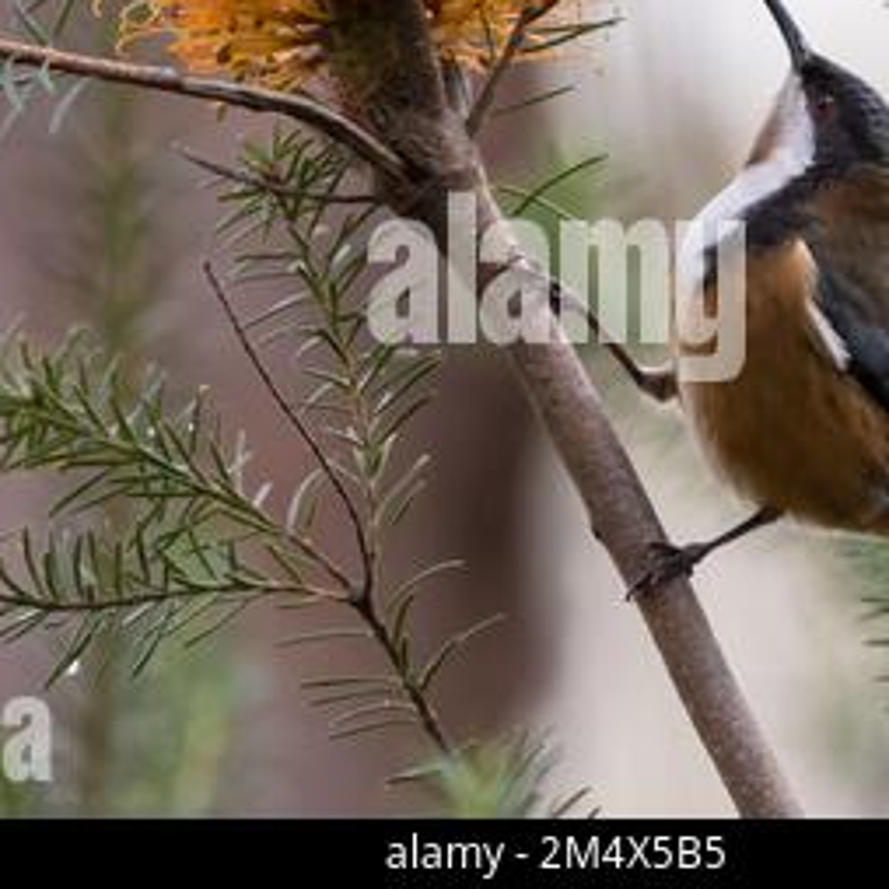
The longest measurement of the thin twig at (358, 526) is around 3.5 inches.
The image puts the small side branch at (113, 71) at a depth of 22.9 inches.
